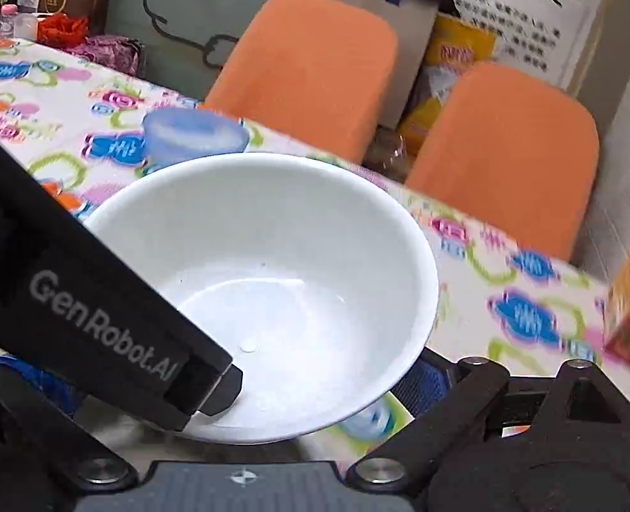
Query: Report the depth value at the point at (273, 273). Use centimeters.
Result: 16
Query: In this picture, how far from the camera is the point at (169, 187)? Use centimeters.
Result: 15
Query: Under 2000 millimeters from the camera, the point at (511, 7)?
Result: yes
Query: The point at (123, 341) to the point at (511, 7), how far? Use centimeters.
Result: 143
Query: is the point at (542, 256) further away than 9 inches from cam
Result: yes
